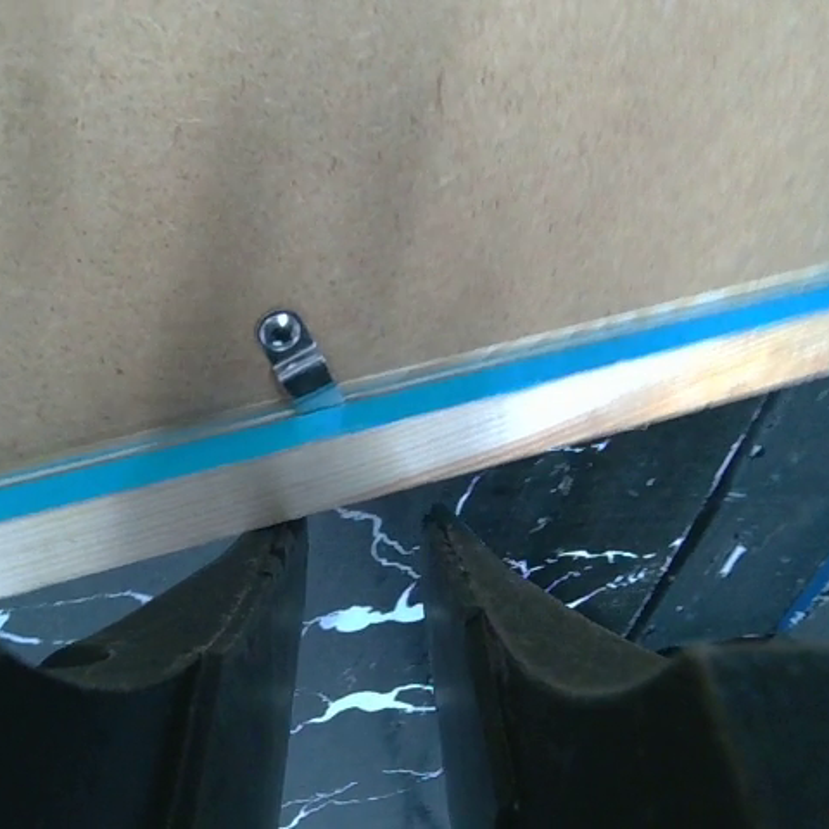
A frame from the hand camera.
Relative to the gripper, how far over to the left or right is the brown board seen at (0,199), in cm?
4.8 to the left
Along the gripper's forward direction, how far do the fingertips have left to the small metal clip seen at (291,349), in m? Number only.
0.008
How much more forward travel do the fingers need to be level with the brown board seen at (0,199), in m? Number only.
0.005
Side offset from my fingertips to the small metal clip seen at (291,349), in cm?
1.1 to the left
